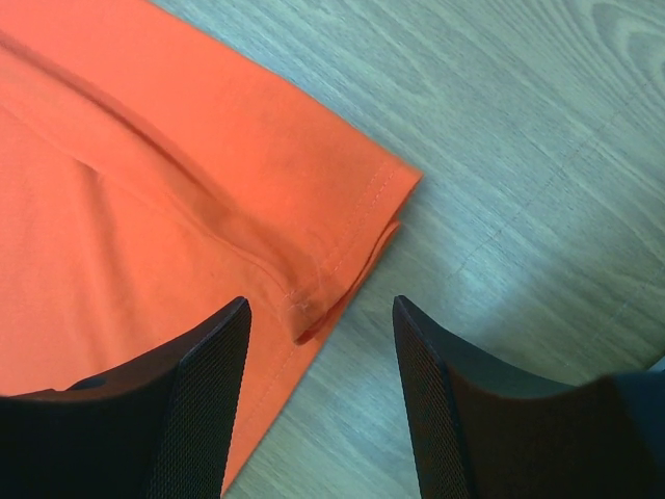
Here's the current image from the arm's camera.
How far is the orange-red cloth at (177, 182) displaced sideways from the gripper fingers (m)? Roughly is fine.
left by 0.08
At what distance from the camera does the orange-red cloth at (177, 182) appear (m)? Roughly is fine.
0.22
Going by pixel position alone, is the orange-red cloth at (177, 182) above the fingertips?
yes
